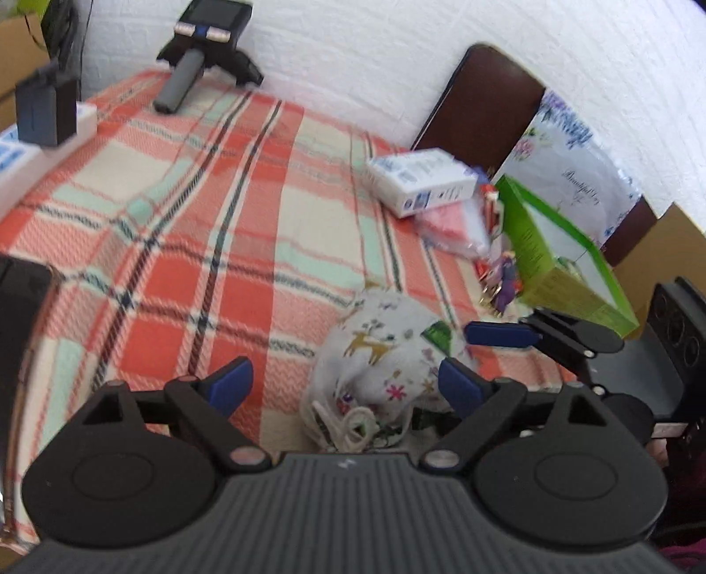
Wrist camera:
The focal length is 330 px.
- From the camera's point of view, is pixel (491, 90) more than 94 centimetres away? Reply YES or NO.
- NO
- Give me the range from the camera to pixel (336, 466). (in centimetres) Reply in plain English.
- Close to 6.0 centimetres.
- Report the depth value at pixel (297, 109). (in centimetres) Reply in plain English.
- I'd estimate 45.1 centimetres.
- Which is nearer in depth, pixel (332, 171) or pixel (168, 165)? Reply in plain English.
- Pixel (168, 165), it seems.
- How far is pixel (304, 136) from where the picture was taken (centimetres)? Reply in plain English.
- The camera is 38.1 centimetres from pixel (304, 136).
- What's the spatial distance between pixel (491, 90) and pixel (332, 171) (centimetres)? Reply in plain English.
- About 35.7 centimetres, straight-line.
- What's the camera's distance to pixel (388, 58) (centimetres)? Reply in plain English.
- It's about 43.7 centimetres away.
